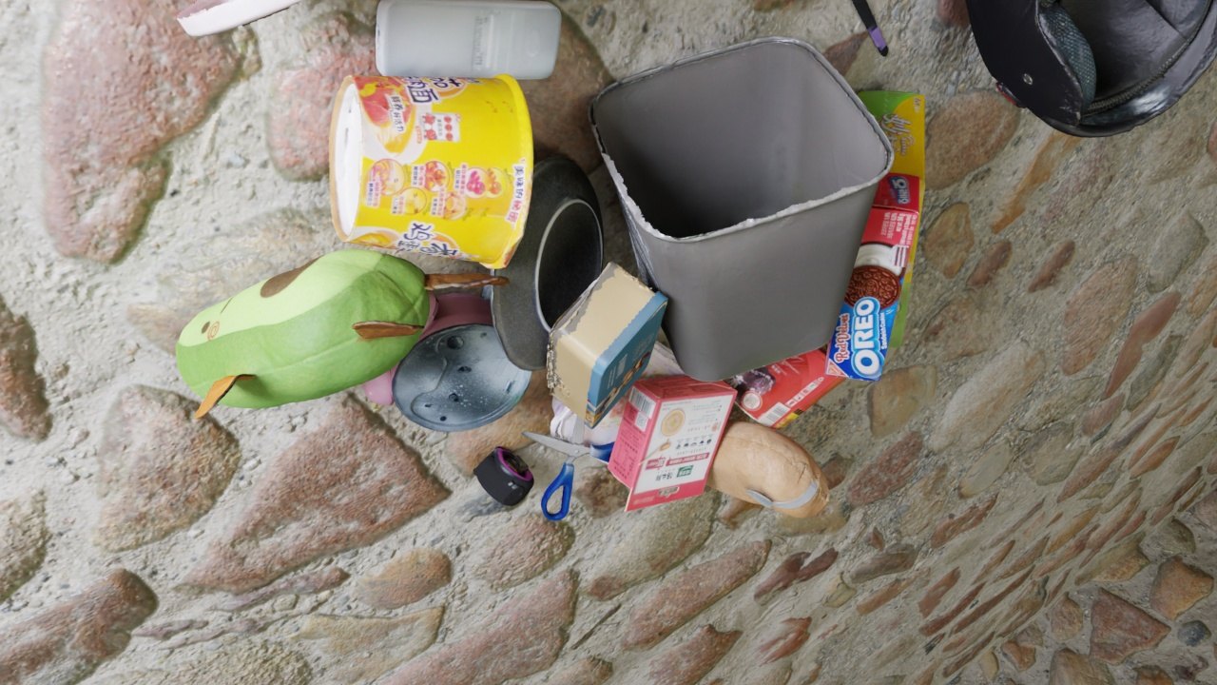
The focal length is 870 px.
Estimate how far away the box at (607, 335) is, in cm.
72.4
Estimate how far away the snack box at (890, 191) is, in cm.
87.8
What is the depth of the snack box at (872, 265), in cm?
79.8
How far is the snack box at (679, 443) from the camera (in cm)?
88.4
